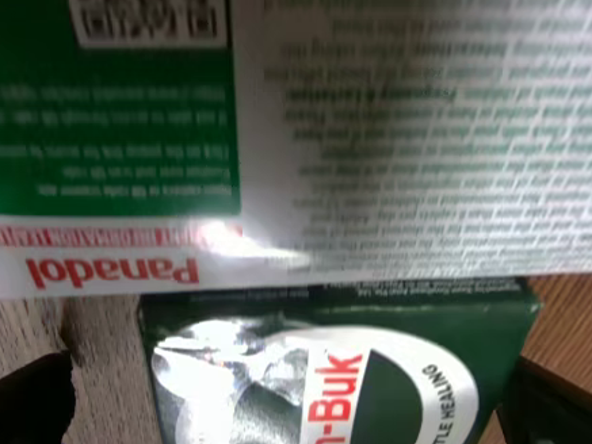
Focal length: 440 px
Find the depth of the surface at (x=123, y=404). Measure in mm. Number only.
112
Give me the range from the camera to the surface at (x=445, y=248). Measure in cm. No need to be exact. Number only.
6
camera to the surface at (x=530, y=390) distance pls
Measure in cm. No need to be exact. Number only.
8
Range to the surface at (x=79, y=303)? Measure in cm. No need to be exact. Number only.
9
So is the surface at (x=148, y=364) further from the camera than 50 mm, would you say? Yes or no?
yes
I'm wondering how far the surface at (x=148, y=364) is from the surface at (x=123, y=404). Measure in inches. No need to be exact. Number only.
2
